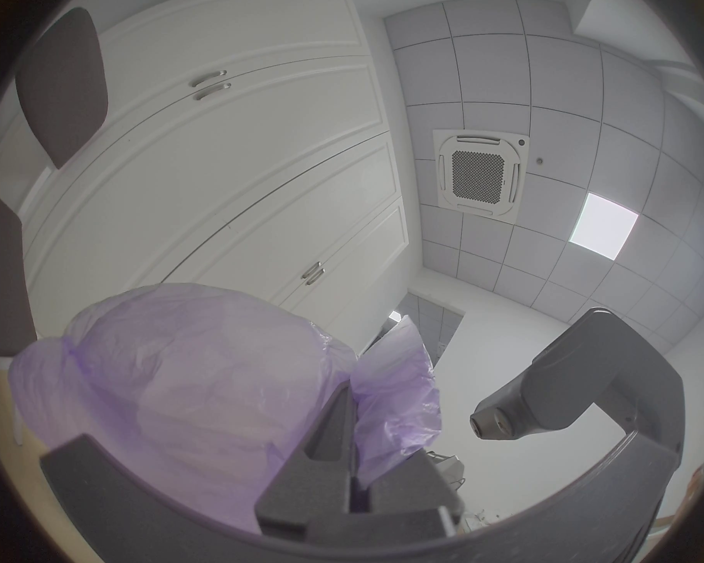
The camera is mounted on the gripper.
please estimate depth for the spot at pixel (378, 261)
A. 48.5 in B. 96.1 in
A.
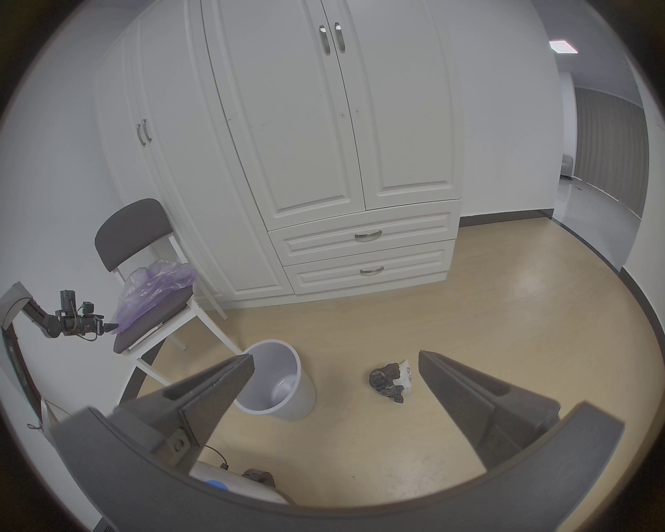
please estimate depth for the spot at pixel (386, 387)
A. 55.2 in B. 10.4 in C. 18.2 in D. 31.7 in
C.
